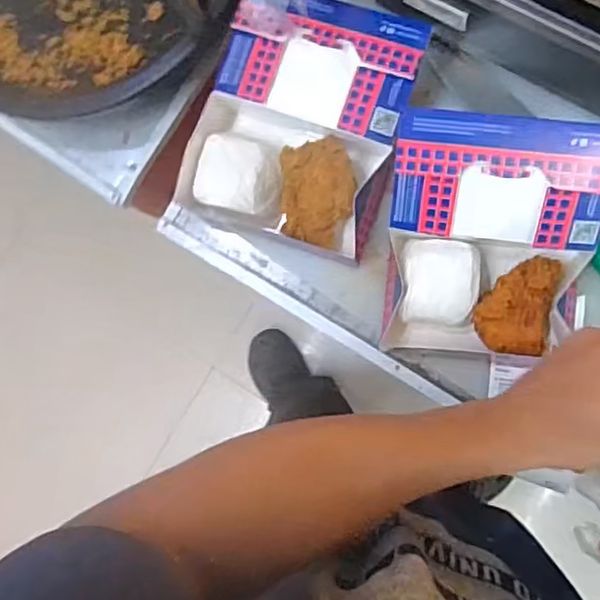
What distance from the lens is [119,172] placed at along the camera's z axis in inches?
26.11

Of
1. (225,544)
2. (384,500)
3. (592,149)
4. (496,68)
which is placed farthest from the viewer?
(496,68)

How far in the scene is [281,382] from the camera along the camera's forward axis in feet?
4.86

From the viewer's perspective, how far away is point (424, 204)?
535 millimetres

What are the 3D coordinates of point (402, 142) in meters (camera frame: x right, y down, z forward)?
(0.081, -0.124, 0.504)

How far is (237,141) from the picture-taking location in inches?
23.24

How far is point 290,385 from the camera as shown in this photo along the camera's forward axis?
58.13 inches

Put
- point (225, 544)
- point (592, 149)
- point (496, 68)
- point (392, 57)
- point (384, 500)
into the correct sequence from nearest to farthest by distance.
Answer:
1. point (225, 544)
2. point (384, 500)
3. point (592, 149)
4. point (392, 57)
5. point (496, 68)

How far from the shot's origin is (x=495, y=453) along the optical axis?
1.281ft

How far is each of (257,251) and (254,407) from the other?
90.9 centimetres

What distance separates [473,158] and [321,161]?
147 mm

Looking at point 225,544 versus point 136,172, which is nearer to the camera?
point 225,544

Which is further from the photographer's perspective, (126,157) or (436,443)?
(126,157)

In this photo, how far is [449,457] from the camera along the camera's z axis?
399 millimetres

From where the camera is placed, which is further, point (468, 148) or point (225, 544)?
point (468, 148)

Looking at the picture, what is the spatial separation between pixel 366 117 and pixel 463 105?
12.8cm

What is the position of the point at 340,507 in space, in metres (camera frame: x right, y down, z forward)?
(0.025, 0.128, 0.396)

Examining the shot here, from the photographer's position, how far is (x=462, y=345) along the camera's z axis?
58.8 centimetres

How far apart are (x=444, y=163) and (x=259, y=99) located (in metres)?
0.18

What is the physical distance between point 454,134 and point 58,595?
0.40 m

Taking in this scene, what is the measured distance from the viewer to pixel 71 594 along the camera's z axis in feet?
0.97

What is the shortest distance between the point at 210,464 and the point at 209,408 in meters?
1.20

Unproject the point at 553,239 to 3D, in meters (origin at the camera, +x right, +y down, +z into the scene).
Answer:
(0.211, -0.050, 0.523)
